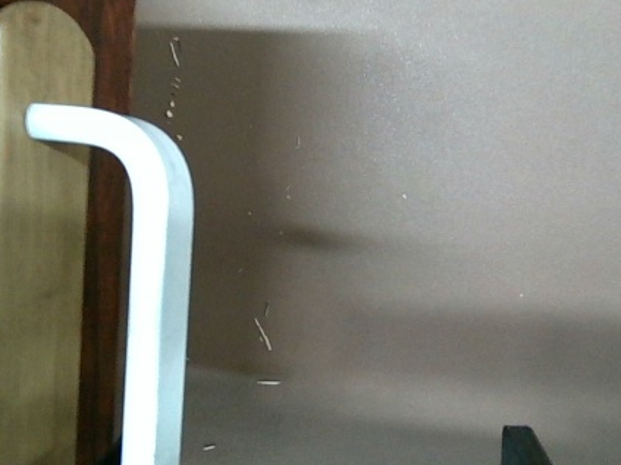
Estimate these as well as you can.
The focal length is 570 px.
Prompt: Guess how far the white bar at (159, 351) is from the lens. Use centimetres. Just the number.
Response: 11.7

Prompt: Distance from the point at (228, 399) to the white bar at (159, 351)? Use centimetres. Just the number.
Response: 18.3

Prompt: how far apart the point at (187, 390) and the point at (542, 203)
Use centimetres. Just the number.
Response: 19.5

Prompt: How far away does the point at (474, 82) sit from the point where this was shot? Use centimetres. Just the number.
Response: 24.4

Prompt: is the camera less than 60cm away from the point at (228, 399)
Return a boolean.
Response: true

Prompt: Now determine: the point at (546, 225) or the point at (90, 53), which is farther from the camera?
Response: point at (546, 225)

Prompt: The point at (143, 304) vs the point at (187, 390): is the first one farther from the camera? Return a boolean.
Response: false

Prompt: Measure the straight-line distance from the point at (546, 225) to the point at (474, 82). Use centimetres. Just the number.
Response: 7.0

